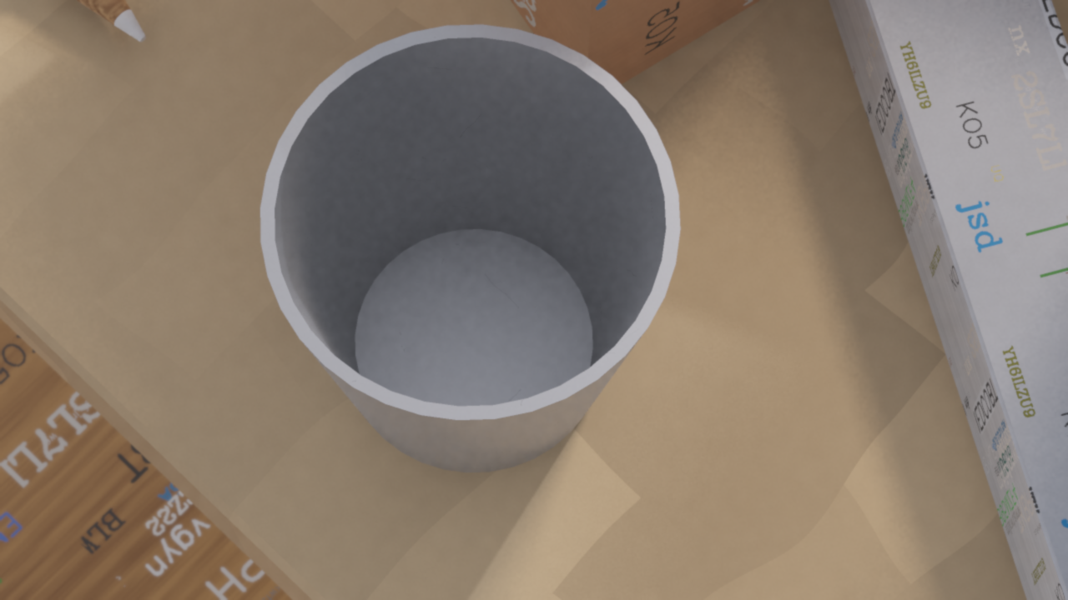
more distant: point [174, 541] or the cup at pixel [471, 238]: point [174, 541]
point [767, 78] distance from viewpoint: 815 mm
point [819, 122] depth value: 811 mm
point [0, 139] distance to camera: 808 mm
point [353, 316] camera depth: 786 mm
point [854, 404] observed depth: 789 mm
